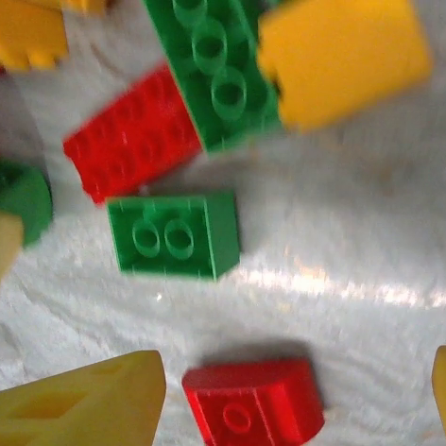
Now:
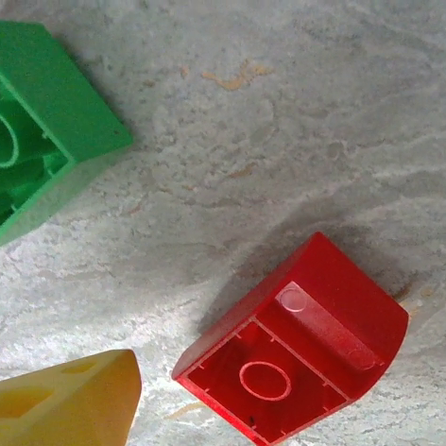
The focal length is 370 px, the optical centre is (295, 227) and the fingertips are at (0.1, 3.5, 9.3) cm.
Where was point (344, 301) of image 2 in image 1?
[300, 403]
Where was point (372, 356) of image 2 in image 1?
[298, 436]
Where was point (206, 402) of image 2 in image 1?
[194, 408]
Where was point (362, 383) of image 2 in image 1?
out of view
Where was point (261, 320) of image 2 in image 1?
[256, 394]
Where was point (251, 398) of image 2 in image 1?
[221, 421]
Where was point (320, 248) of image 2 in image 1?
[302, 369]
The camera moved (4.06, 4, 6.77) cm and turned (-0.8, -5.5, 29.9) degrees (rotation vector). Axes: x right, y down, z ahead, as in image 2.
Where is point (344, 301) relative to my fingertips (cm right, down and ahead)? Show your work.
Same point in image 1: (300, 403)
Lens distortion: small
Without the rotation = (300, 403) rotated by (0.8, 5.5, -29.9) degrees = (421, 365)
Parallax in x = 421 - 344 = 77 px
Pixels from centre = 421 - 295 = 126 px
Depth = (focal length · move right - pixels from centre · move ahead) / parallax = (370 · 4.06 - 126 · 6.77) / 77 = (1502.2 - 853.02) / 77 = 649.18 / 77 = 8.4 cm
Right of the camera = (x - centre x) · depth / focal length = (344 - 295) · 8.4 / 370 = 1.1 cm
Down from the camera = (y - centre y) · depth / focal length = (301 - 227) · 8.4 / 370 = 1.7 cm
From the fingertips = (right, down, depth) - fingertips = (1.1, 1.7, 8.4) - (0.1, 3.5, 9.3) = (1.0, -1.8, -0.9) cm
If I closed now, would that point be between the fingertips? no
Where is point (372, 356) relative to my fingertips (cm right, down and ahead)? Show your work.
Same point in image 1: (298, 436)
Lens distortion: small
Without the rotation = (298, 436) rotated by (0.8, 5.5, -29.9) degrees = (436, 395)
Parallax in x = 436 - 372 = 64 px
Pixels from centre = 436 - 295 = 141 px
Depth = (focal length · move right - pixels from centre · move ahead) / parallax = (370 · 4.06 - 141 · 6.77) / 64 = (1502.2 - 954.57) / 64 = 547.63 / 64 = 8.6 cm
Right of the camera = (x - centre x) · depth / focal length = (372 - 295) · 8.6 / 370 = 1.8 cm
Down from the camera = (y - centre y) · depth / focal length = (356 - 227) · 8.6 / 370 = 3.0 cm
From the fingertips = (right, down, depth) - fingertips = (1.8, 3.0, 8.6) - (0.1, 3.5, 9.3) = (1.7, -0.5, -0.7) cm
If I closed now, would that point be between the fingertips? yes
